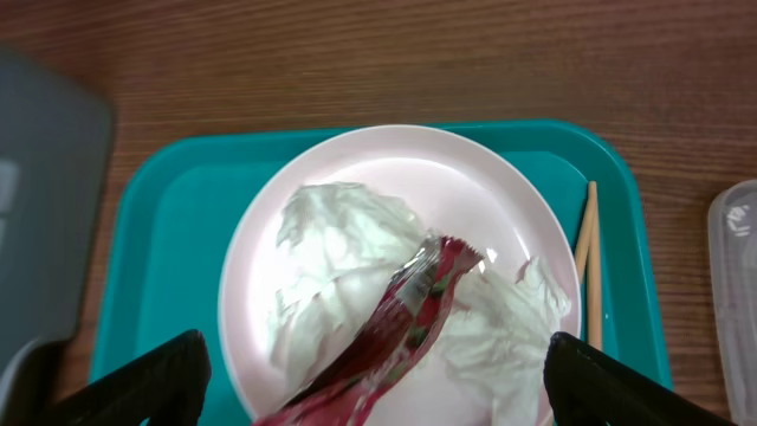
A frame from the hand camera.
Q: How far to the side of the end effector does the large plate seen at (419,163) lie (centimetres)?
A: Right 2.5 cm
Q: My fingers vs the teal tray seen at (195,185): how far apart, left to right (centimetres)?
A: Left 12.0 cm
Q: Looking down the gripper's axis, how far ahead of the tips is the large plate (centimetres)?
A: ~14.5 cm
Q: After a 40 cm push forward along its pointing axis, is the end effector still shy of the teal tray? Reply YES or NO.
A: NO
